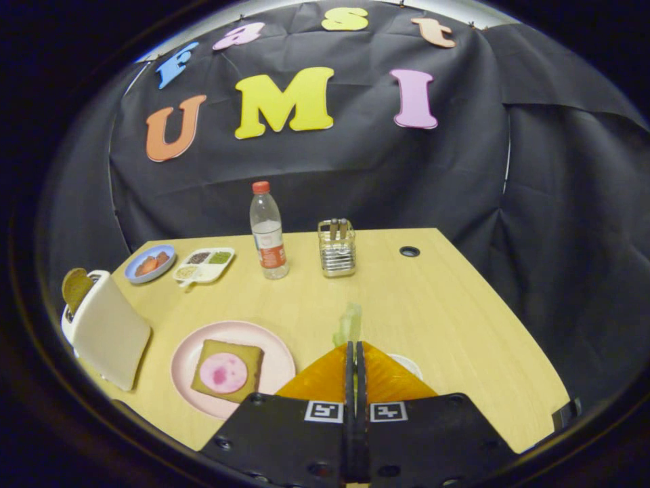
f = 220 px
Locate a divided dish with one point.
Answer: (204, 264)
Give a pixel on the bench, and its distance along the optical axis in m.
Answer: (467, 319), 0.309 metres
